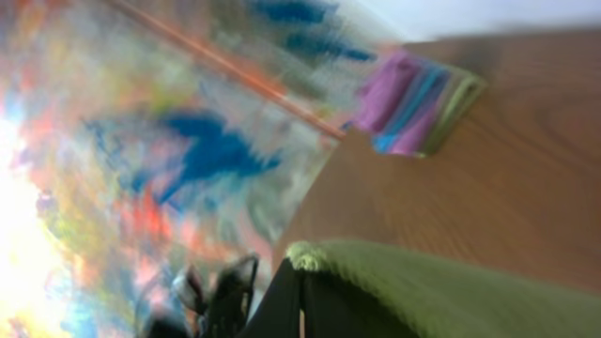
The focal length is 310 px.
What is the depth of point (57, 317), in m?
1.323
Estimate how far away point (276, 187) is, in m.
1.218
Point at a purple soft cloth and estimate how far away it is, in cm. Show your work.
Pixel: (382, 90)
Opposite edges: (359, 128), (409, 55)
Span in pixels = √((409 − 359)² + (128 − 55)²) = 88 px
Physical span ≈ 14.8 cm
Distance = focal length × physical span ÷ span in pixels = 310 × 14.8 ÷ 88 = 52.1 cm
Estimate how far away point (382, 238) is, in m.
0.525
